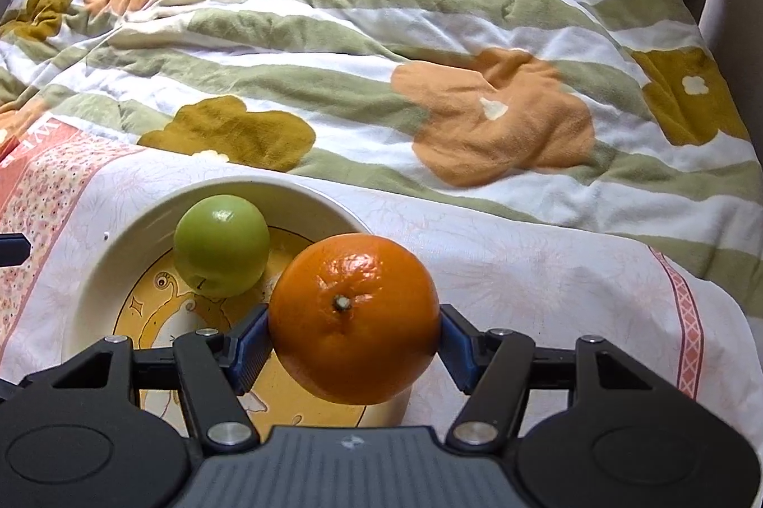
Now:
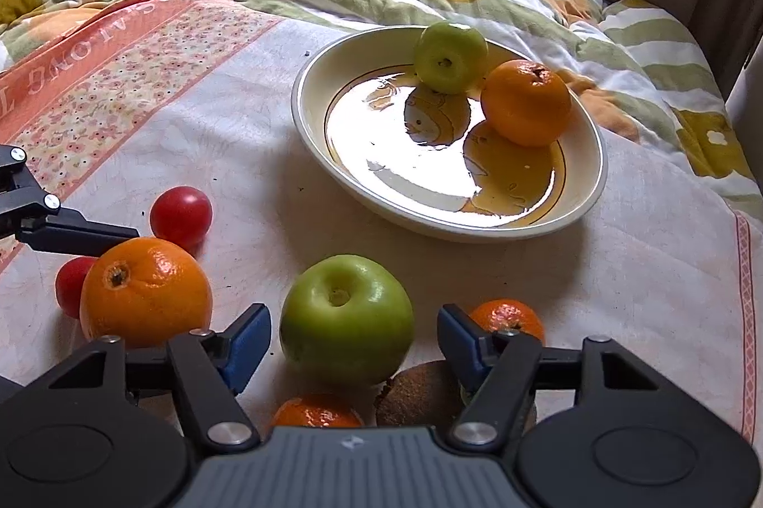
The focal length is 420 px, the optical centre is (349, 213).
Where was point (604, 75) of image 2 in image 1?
[542, 40]
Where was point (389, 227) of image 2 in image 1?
hidden
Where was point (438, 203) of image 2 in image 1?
hidden
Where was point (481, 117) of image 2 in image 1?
hidden
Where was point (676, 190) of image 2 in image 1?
[584, 323]
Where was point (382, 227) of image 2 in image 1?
hidden
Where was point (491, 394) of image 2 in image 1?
on the gripper
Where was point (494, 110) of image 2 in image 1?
hidden
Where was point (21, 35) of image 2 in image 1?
out of view
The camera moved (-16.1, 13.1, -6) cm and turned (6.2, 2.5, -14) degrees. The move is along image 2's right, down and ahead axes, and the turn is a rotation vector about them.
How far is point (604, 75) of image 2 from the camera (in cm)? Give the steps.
Match in image 1: (542, 40)
Lens distortion: too large to triangulate
Depth ≈ 64.8 cm
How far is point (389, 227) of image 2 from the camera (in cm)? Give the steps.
Match in image 1: hidden, so can't triangulate
Depth ≈ 22.3 cm
